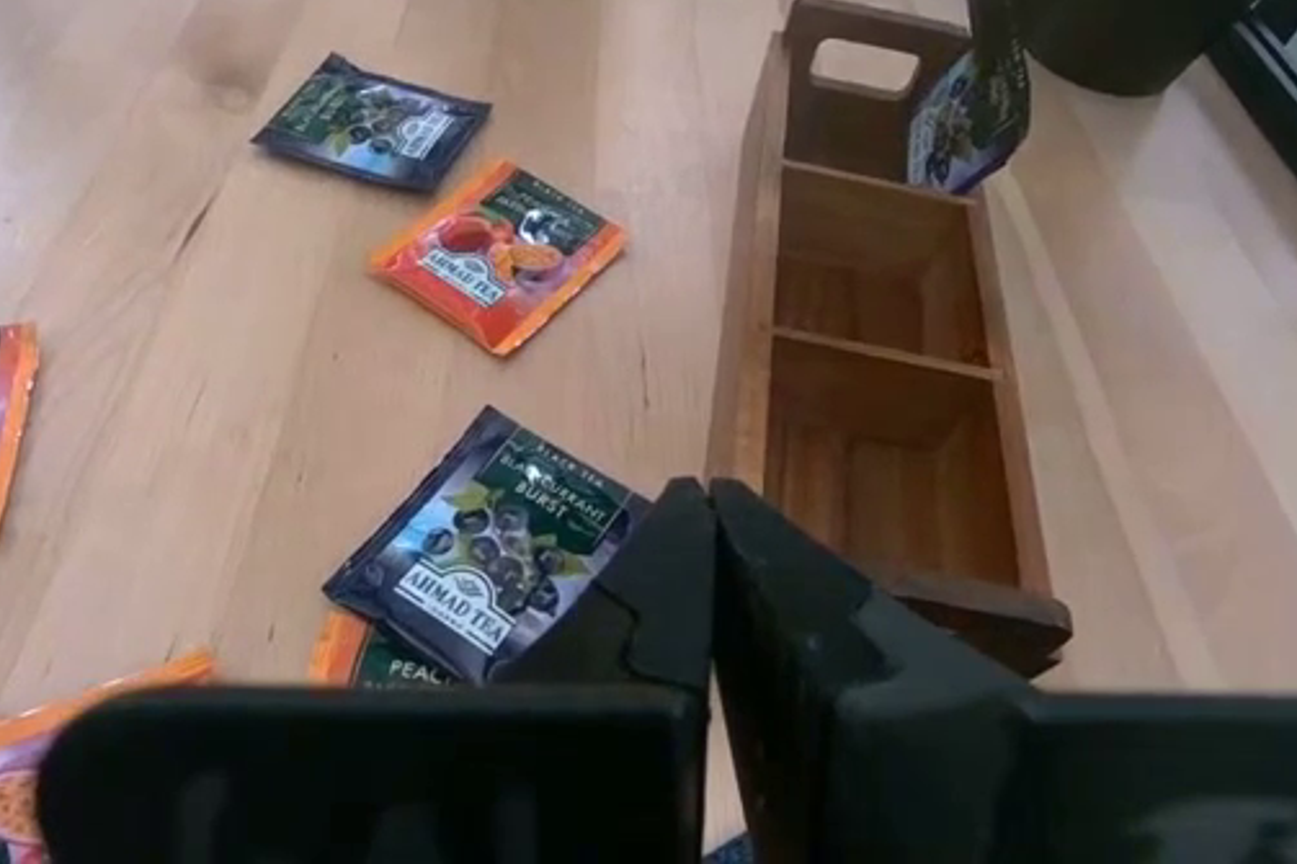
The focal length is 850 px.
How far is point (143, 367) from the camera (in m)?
0.27
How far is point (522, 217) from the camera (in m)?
0.32
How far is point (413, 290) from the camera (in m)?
0.29
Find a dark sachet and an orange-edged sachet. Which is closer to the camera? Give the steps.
Dark sachet: at (483, 555), depth: about 23.5 cm
Orange-edged sachet: at (506, 248), depth: about 30.8 cm
Depths: 23.5 < 30.8
Closer to the camera: dark sachet
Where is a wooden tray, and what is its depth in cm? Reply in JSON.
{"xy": [867, 426], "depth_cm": 26.2}
